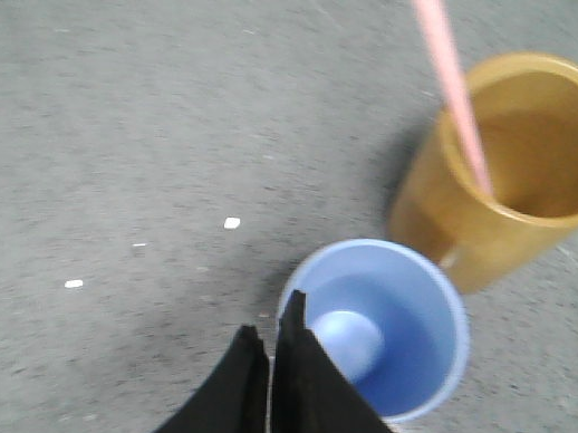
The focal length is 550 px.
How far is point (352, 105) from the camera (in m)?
0.381
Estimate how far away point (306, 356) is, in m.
0.100
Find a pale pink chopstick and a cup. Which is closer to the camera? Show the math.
Pale pink chopstick: pixel (475, 155), depth ≈ 23.5 cm
Cup: pixel (386, 317), depth ≈ 29.8 cm
Comparison: 23.5 < 29.8
Answer: pale pink chopstick
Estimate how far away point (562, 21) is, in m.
0.401
